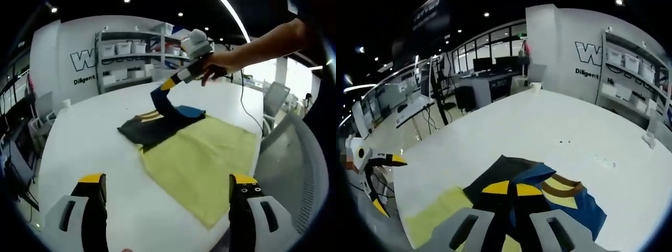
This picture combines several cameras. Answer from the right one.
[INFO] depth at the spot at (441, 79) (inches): 95.4
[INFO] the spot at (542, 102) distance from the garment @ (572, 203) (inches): 23.6
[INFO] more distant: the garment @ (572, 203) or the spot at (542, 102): spot at (542, 102)
